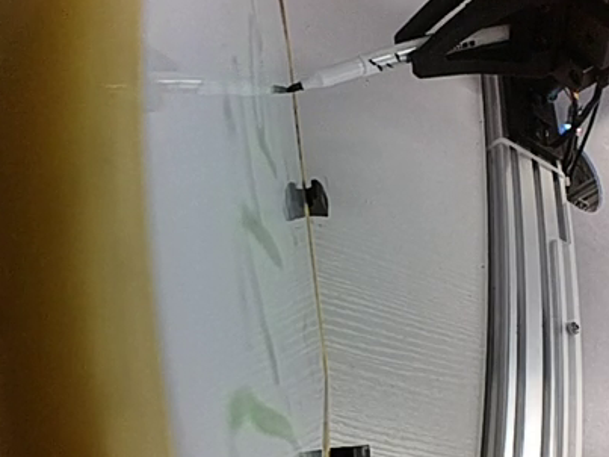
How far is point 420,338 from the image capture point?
33.7 centimetres

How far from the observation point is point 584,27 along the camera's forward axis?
207 millimetres

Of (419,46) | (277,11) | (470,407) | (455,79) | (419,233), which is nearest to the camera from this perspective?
(419,46)

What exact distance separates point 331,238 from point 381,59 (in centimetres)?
15.0

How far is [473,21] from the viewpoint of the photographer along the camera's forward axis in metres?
0.21

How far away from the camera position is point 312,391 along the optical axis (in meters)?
0.29

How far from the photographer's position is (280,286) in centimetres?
30.4

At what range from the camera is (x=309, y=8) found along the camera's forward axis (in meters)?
0.44

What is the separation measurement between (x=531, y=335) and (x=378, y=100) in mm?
227

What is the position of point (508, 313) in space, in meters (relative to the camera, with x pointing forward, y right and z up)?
(0.368, 0.156, -0.065)

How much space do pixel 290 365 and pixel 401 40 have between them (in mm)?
186

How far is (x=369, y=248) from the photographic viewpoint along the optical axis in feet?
1.15

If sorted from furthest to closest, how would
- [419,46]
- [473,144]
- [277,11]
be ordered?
1. [473,144]
2. [277,11]
3. [419,46]

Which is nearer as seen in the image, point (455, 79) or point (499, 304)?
point (499, 304)

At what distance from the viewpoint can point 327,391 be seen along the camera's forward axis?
29.3cm

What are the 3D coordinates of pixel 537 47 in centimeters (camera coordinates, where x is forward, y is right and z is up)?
(22.9, 11.5, 9.1)

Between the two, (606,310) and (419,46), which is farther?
(606,310)

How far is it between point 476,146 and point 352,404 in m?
0.27

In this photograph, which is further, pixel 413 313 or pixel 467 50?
pixel 413 313

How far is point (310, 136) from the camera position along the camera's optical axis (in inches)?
14.60

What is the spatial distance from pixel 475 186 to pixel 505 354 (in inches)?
5.85

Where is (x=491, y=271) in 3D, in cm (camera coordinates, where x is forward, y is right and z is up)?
(39.2, 15.0, -3.4)

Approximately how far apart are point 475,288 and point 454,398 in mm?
91
